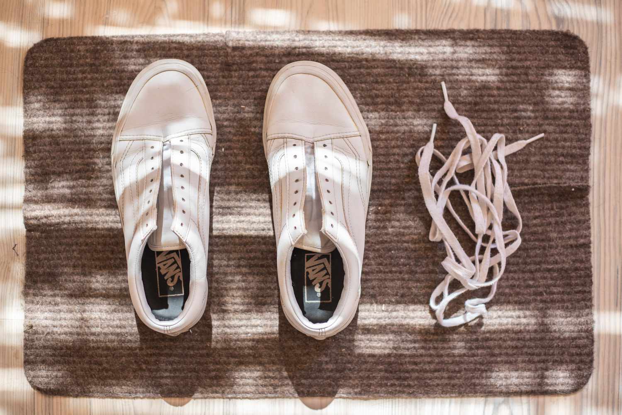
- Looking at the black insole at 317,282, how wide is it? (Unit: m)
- 0.073 meters
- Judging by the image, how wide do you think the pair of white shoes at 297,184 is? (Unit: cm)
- 26.6 centimeters
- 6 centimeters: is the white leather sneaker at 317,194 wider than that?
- yep
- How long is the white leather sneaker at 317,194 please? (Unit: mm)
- 288 millimeters
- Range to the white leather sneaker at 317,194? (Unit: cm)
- 55.4 centimeters
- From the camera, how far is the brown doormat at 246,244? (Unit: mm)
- 566 millimeters
